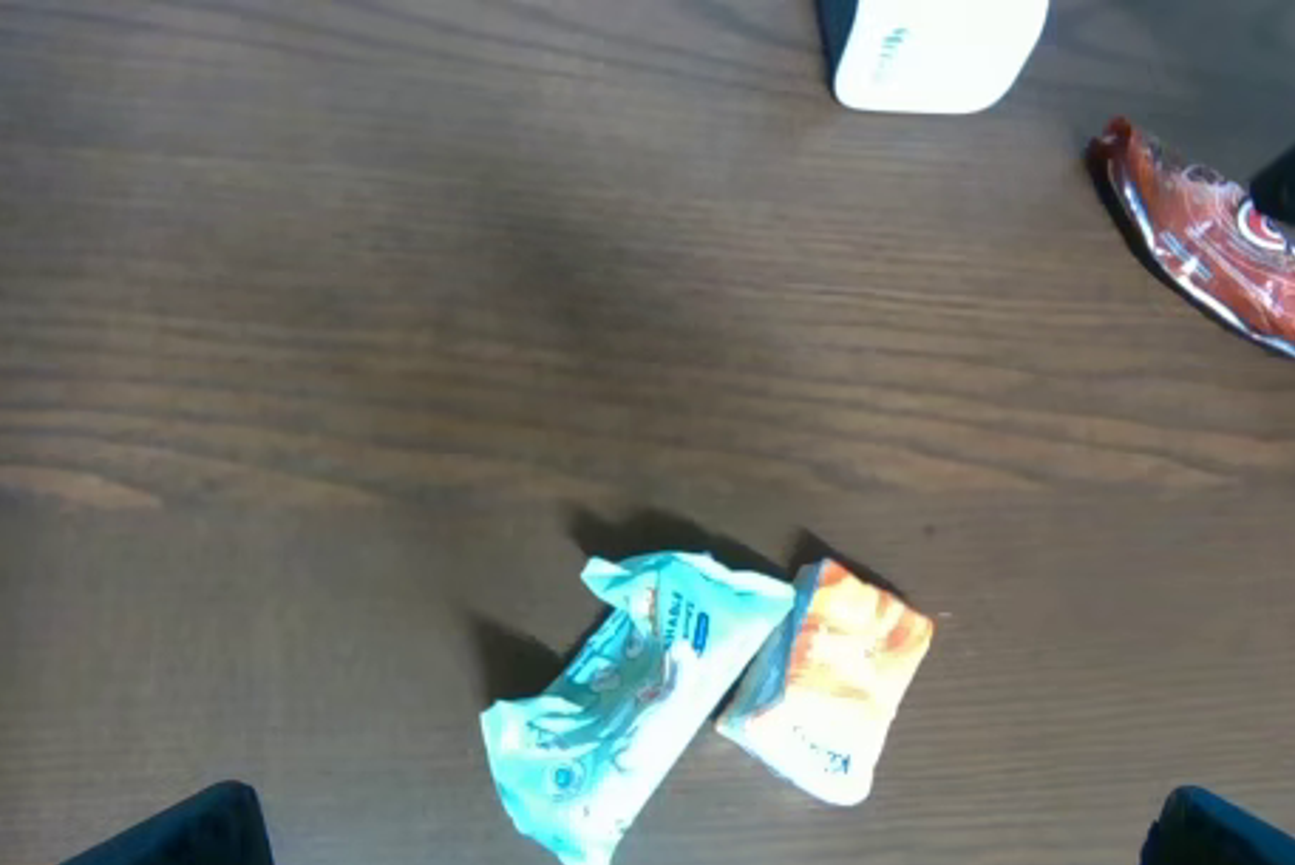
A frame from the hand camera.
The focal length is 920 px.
Q1. To stack the teal packet at (585,741) on top of the snack packet at (823,690), which way across the picture must the teal packet at (585,741) be moved, left or right?
A1. right

Q2. Suppose the teal packet at (585,741) stays put and the snack packet at (823,690) is blown toward it. Would the snack packet at (823,690) drift to the right in the photo?
A2. no

